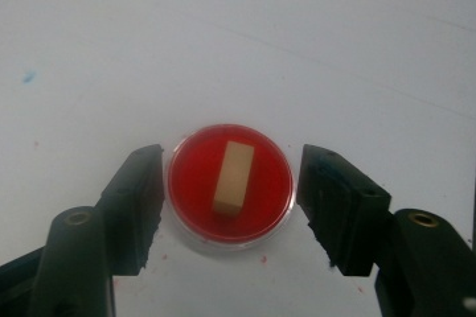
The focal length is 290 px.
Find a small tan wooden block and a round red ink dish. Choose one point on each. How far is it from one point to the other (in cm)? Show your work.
Small tan wooden block: pixel (234, 168), depth: about 15.0 cm
Round red ink dish: pixel (229, 233), depth: about 15.9 cm
Difference in the image plane: about 3.6 cm
Depth difference = 15.9 - 15.0 = 0.9 cm
Straight-line distance = sqrt(difference in the image plane^2 + depth difference^2) = sqrt(3.6^2 + 0.9^2) = 3.7 cm
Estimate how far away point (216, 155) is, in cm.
17.9
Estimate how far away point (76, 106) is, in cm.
20.6
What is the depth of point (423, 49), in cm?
24.4
